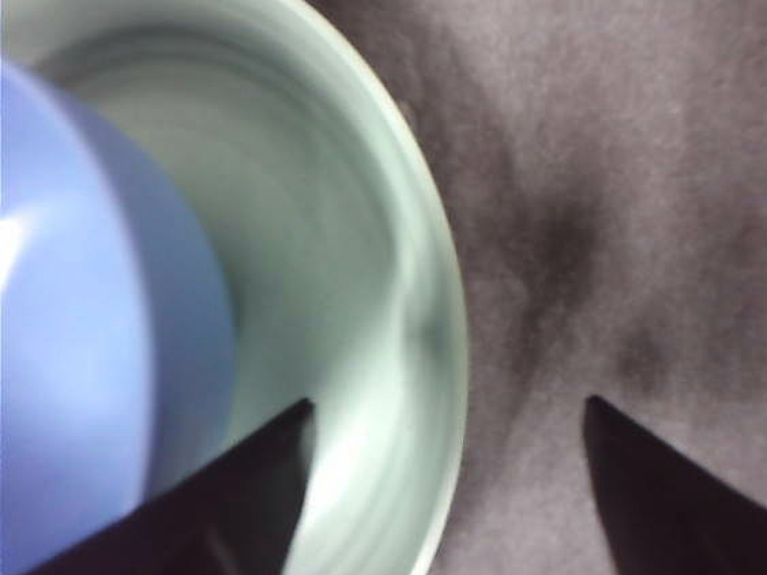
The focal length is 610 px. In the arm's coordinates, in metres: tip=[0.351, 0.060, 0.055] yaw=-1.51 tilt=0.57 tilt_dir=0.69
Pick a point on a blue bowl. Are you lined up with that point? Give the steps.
Blue bowl: at (119, 326)
Going straight down, the gripper lands at: (458, 415)
Error right in the image ≈ -0.104 m
Error up in the image ≈ 0.016 m
Image right, in the arm's axes = (cos(yaw), sin(yaw)) = (cos(-1.51), sin(-1.51)) = (0.061, -0.998)
Image up, in the arm's axes = (-sin(yaw), cos(yaw)) = (0.998, 0.061)
Move = error right × image right + error up × image up = -0.104 × (0.061, -0.998) + 0.016 × (0.998, 0.061) = (0.010, 0.105) m
Target = tip + move = (0.351, 0.060) + (0.010, 0.105) = (0.361, 0.165) m
Distance to move = √(0.010² + 0.105²) = 0.105 m
Lined up (within 0.02 m)? 0.105 ≥ 0.02, so no
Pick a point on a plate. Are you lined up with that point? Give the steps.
Plate: at (292, 156)
Going straight down, the gripper lands at: (458, 415)
Error right in the image ≈ -0.054 m
Error up in the image ≈ 0.063 m
Image right, in the arm's axes = (cos(yaw), sin(yaw)) = (cos(-1.51), sin(-1.51)) = (0.061, -0.998)
Image up, in the arm's axes = (-sin(yaw), cos(yaw)) = (0.998, 0.061)
Move = error right × image right + error up × image up = -0.054 × (0.061, -0.998) + 0.063 × (0.998, 0.061) = (0.060, 0.058) m
Target = tip + move = (0.351, 0.060) + (0.060, 0.058) = (0.411, 0.118) m
Distance to move = √(0.060² + 0.058²) = 0.083 m
Lined up (within 0.02 m)? 0.083 ≥ 0.02, so no
